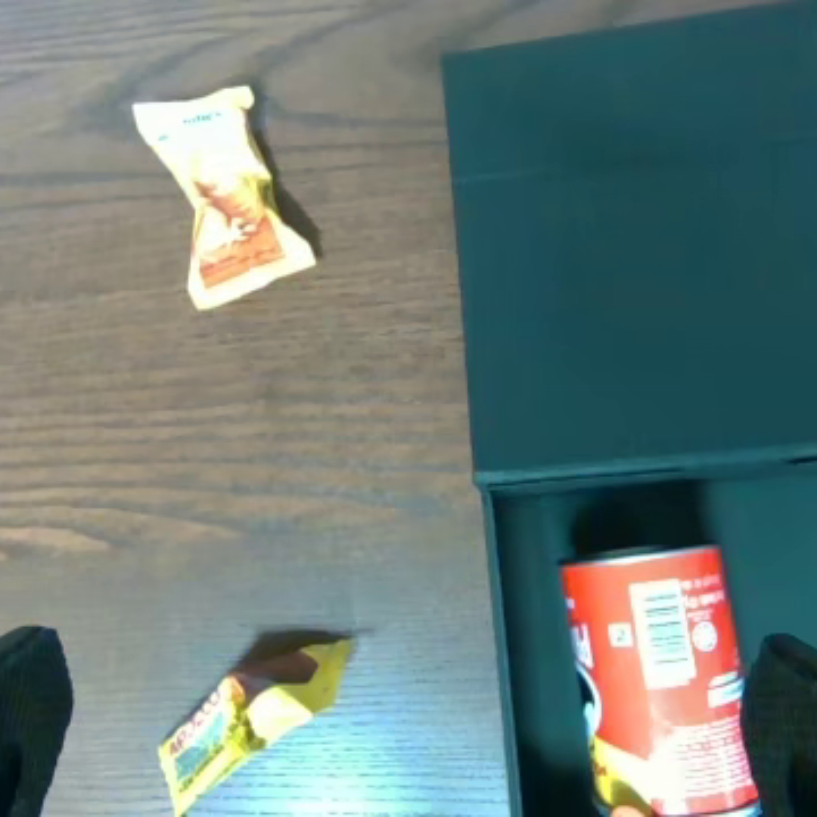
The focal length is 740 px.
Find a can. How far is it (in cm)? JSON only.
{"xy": [650, 609], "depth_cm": 27.8}
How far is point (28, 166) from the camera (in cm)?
43.2
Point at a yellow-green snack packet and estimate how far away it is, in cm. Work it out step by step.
Position in the image: (266, 700)
Edges: (163, 775), (346, 641)
Span in pixels = √((346 − 163)² + (775 − 641)²) = 227 px
Real span ≈ 10.4 cm
Distance = focal length × real span ÷ span in pixels = 740 × 10.4 ÷ 227 = 33.9 cm
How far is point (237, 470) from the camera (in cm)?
38.6
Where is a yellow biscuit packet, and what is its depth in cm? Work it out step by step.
Position in the image: (250, 250)
Edges: (193, 100), (256, 287)
Span in pixels = √((256 − 193)² + (287 − 100)²) = 197 px
Real span ≈ 10.8 cm
Distance = focal length × real span ÷ span in pixels = 740 × 10.8 ÷ 197 = 40.6 cm
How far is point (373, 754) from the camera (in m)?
0.355
